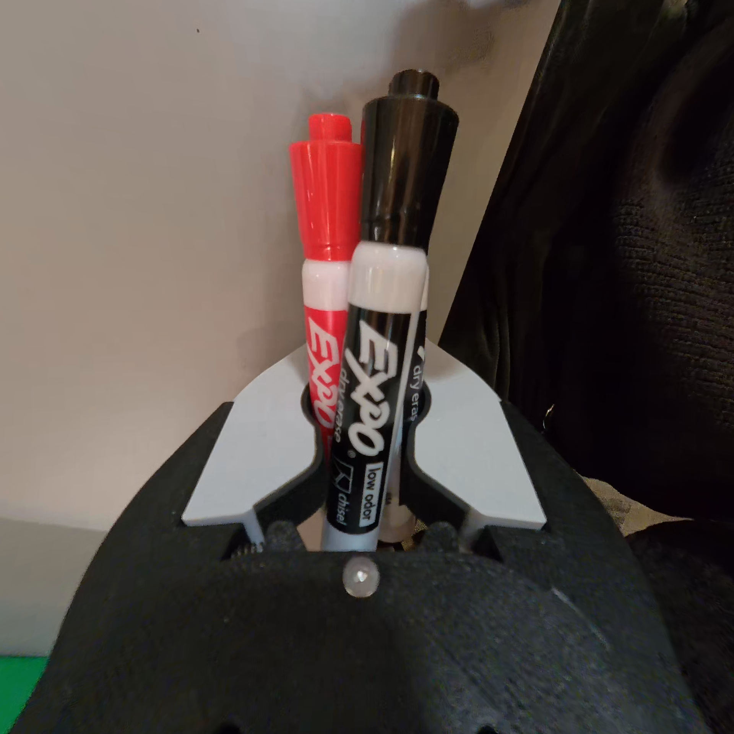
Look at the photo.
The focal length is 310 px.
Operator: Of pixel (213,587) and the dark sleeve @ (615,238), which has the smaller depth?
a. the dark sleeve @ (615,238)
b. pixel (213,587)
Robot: b. pixel (213,587)
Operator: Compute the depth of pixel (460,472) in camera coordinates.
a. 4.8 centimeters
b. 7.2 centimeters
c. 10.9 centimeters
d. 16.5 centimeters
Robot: b. 7.2 centimeters
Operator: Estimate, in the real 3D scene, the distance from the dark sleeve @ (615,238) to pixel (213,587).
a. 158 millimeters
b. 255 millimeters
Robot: b. 255 millimeters
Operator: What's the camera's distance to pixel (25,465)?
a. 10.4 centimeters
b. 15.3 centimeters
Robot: b. 15.3 centimeters
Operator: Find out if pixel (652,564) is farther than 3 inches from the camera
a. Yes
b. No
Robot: a. Yes
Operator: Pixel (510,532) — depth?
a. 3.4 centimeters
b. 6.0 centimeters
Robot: b. 6.0 centimeters
